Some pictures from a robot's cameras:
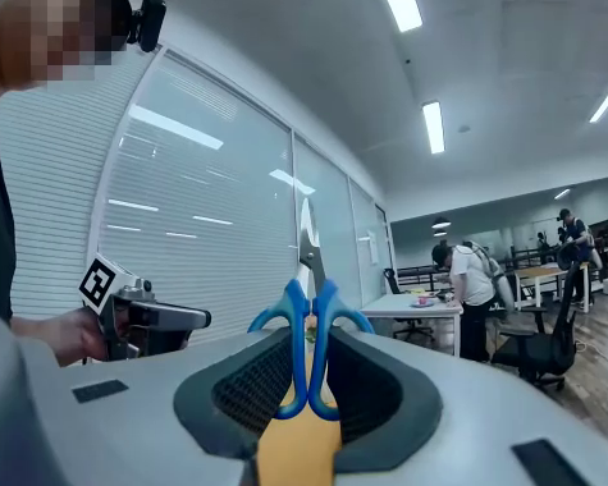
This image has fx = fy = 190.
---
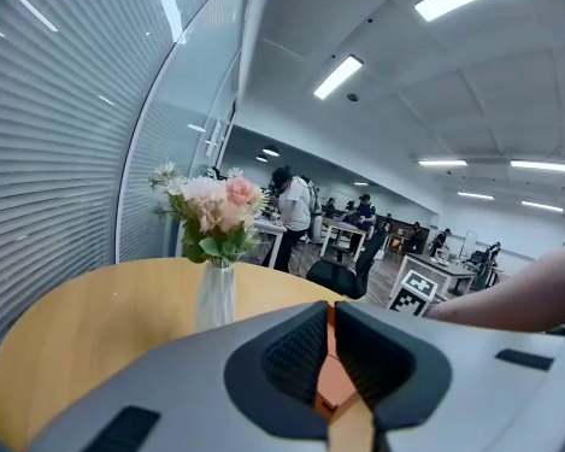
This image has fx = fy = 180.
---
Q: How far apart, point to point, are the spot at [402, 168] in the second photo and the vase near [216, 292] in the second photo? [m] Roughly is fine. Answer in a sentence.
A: That's roughly 6.1 m.
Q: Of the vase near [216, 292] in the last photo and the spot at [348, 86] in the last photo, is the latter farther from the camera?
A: Yes.
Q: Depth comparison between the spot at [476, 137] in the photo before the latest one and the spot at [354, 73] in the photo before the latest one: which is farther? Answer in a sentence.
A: That's the spot at [476, 137] in the photo before the latest one.
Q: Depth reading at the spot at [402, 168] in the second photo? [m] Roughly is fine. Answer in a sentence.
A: It's roughly 4.7 m from the lens.
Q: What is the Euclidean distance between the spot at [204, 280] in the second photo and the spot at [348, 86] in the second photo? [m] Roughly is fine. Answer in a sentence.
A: It's about 4.4 m.
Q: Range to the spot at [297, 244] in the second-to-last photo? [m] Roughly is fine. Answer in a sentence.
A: I'd estimate 1.3 m.
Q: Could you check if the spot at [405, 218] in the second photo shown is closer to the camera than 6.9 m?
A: Yes.
